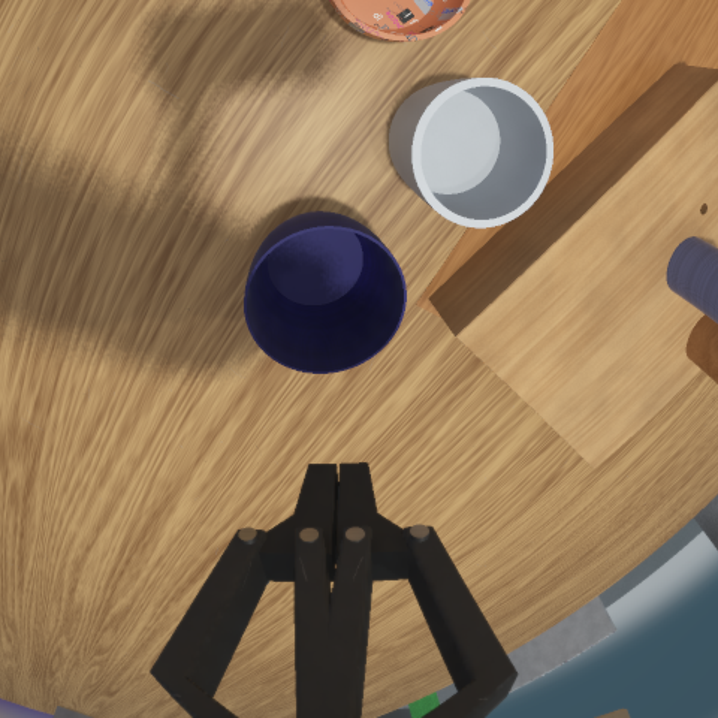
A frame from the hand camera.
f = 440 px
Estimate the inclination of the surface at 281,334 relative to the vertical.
about 7 degrees

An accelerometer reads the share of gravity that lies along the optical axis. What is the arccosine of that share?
about 35 degrees

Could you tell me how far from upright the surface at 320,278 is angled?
about 90 degrees

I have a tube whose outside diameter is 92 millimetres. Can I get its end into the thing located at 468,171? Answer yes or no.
no

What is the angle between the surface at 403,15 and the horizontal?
about 0 degrees

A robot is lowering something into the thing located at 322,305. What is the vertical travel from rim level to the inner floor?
about 47 millimetres

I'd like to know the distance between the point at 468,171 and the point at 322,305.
about 97 millimetres

